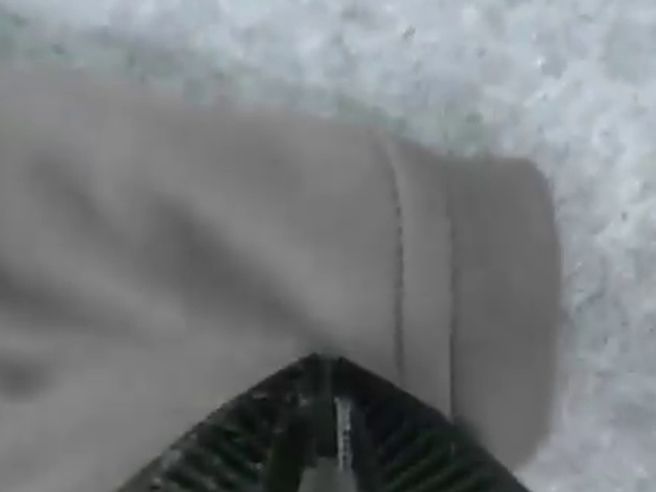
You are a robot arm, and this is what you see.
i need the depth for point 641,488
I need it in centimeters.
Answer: 12.8 cm or so.
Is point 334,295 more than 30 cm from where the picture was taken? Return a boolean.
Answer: False
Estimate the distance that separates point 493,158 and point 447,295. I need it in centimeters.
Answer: It comes to 2.3 cm.
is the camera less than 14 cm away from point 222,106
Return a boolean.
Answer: True
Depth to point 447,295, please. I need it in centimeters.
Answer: 11.3 cm.
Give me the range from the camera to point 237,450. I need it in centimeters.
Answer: Maybe 10.3 cm.
